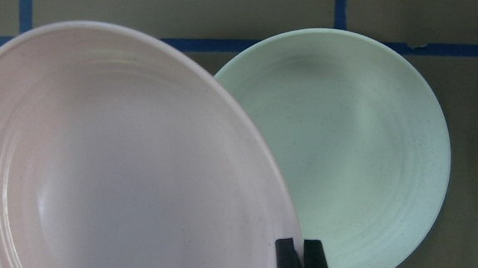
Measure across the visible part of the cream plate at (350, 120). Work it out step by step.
Physical size ≈ 17.8 cm
Opposite edges: (294, 30), (414, 247)
Size in pixels = √((414 - 294)² + (247 - 30)²) = 248 px
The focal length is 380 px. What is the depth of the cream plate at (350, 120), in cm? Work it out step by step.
Depth = focal length × physical size / size in pixels = 380 × 17.8 / 248 = 27.3 cm
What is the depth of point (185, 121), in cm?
17.7
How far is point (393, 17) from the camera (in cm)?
30.4
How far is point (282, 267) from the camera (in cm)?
13.6
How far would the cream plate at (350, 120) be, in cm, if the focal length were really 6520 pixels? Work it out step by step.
Depth = focal length × physical size / size in pixels = 6520 × 17.8 / 248 = 468.0 cm
